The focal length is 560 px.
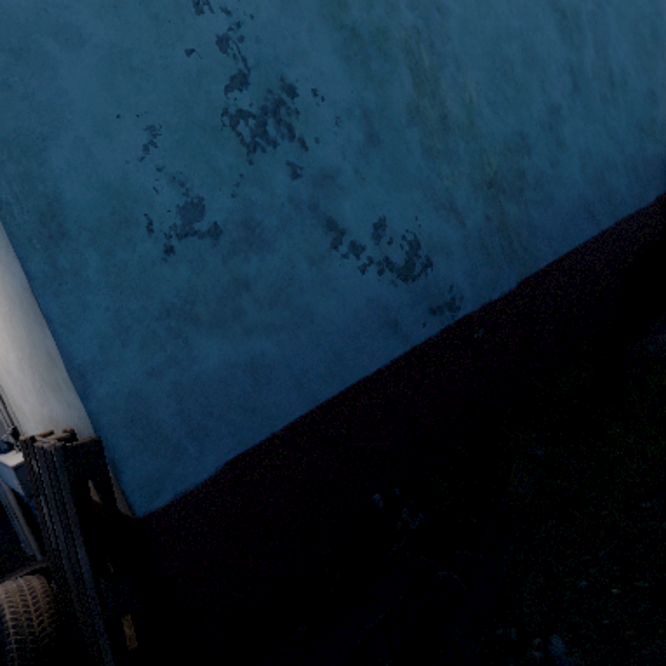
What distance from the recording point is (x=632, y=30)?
18.2 feet

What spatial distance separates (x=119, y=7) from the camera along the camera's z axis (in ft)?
7.26

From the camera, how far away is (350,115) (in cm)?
302

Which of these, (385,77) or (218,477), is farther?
(385,77)

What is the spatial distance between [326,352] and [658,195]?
435 centimetres

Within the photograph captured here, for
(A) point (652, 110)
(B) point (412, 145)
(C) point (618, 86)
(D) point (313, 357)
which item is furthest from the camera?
(A) point (652, 110)

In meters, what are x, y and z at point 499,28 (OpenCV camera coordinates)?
(1.13, -2.11, 4.07)

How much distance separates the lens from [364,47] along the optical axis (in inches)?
124

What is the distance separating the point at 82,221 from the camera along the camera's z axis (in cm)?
202

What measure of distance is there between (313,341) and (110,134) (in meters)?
1.27

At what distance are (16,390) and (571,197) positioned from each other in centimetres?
408

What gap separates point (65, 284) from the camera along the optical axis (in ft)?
6.41

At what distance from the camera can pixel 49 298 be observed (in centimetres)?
191

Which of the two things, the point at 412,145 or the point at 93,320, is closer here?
the point at 93,320

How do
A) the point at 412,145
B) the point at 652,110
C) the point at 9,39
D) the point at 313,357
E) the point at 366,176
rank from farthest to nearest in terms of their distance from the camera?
the point at 652,110 → the point at 412,145 → the point at 366,176 → the point at 313,357 → the point at 9,39

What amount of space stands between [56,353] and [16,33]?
1171mm

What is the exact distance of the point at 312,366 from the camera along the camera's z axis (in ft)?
8.76

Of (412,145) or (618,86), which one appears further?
(618,86)

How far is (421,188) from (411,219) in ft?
0.75

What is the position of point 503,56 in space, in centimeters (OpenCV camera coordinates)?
(115, -191, 407)

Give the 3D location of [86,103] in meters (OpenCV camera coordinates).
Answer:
(-0.96, -0.88, 2.08)

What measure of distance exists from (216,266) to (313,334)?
23.5 inches

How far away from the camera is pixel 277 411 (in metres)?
2.51
